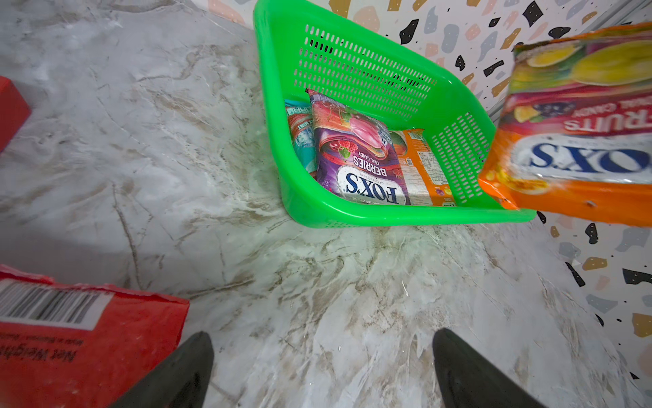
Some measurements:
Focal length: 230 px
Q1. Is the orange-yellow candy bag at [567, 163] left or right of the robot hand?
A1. Right

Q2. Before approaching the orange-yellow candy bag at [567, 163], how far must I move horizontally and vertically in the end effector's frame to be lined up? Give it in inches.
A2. Right by 7.5 in, up by 1.6 in

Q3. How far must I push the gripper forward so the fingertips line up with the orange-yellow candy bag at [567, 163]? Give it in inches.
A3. 4.4 in

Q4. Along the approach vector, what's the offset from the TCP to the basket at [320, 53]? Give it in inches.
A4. 11.2 in

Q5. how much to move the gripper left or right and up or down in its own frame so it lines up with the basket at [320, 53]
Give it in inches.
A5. Left by 0.1 in, up by 4.9 in

